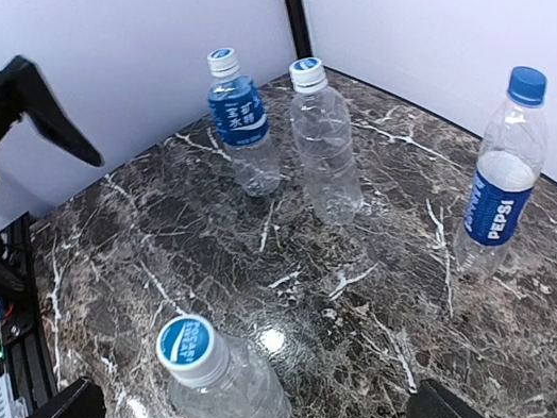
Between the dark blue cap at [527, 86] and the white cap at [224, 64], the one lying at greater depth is the white cap.
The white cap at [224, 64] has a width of 1.3 in.
